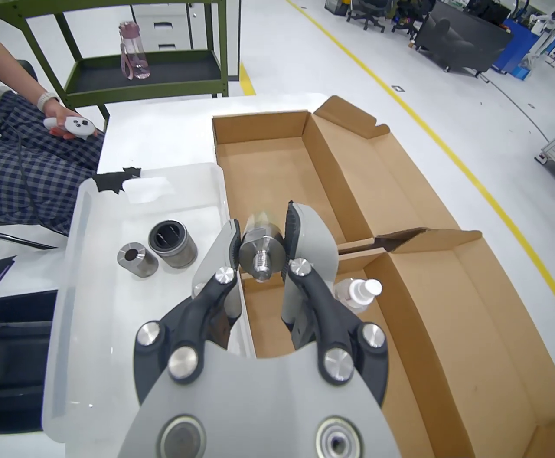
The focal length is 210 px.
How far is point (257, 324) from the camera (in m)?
0.294
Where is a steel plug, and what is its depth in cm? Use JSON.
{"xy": [136, 260], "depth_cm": 28.2}
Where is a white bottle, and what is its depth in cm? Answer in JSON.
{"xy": [358, 294], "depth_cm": 20.4}
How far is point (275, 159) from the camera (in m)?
0.461
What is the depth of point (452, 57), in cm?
250.0
